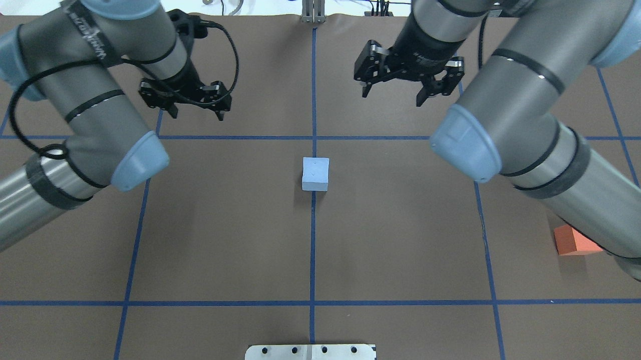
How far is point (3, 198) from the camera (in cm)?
41.0
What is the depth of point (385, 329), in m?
0.740
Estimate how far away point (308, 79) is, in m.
0.970
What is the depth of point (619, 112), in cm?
93.5
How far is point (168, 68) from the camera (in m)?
0.501
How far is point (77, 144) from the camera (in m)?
0.414
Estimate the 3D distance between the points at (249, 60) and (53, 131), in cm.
53.3
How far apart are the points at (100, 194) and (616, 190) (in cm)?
95.7
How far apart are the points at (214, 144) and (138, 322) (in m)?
0.434
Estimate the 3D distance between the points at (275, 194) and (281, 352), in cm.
34.4
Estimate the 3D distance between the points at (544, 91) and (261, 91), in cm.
74.9
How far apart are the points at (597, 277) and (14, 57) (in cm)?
109.7
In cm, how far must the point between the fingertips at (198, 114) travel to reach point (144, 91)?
11.4
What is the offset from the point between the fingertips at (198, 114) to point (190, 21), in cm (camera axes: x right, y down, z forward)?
3.4, -12.3, -13.4
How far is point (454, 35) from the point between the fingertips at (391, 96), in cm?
19.0
